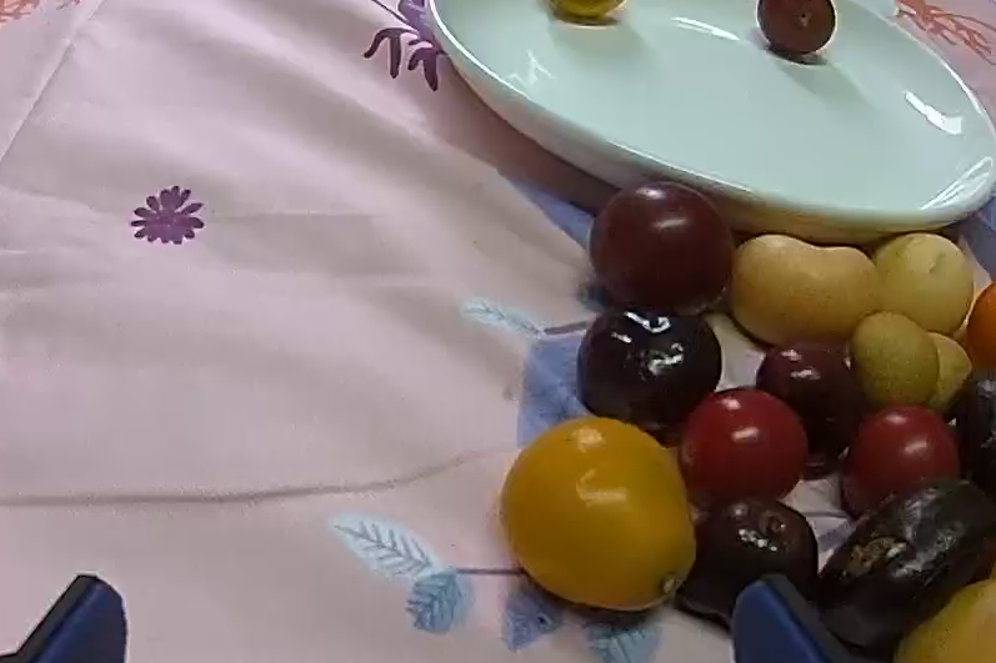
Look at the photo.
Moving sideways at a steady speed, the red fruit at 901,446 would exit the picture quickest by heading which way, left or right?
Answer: right
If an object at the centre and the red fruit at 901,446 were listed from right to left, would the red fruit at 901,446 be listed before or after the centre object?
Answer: before
